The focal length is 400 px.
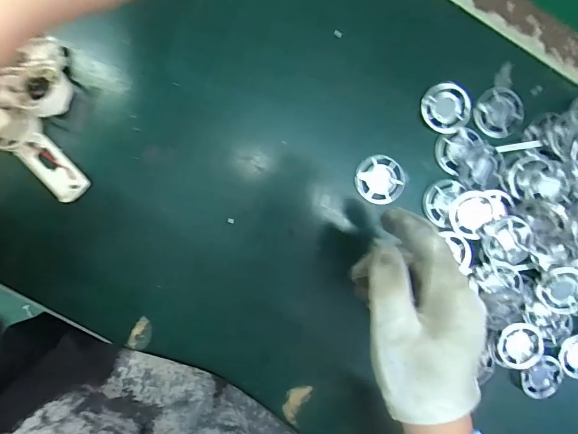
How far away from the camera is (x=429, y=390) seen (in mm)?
237

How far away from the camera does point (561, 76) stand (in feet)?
1.149

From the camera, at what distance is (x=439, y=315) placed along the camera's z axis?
236 millimetres

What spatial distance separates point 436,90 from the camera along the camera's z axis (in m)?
0.331

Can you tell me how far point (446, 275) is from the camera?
23.7 cm

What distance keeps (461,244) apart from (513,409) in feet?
1.187

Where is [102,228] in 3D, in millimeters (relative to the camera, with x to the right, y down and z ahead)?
(-177, 11, 377)

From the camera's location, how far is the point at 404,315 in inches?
9.43

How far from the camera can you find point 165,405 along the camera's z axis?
306 millimetres

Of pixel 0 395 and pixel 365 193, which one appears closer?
pixel 0 395

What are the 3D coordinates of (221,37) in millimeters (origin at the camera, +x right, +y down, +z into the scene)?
(-62, -164, 363)

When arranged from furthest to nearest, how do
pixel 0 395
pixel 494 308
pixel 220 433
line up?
pixel 494 308 > pixel 220 433 > pixel 0 395

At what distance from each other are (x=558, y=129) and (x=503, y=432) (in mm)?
481

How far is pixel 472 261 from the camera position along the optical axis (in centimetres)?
34.6

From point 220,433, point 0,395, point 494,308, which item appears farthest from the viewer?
point 494,308

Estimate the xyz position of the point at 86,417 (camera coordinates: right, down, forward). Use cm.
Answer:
(-12.5, 12.4, 24.6)

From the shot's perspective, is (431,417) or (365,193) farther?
(365,193)

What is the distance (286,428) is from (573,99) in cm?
37.5

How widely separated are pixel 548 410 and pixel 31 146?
62.2 centimetres

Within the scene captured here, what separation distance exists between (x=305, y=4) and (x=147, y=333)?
318mm

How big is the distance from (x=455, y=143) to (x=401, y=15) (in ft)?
0.384

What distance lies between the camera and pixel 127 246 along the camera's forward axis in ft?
1.249
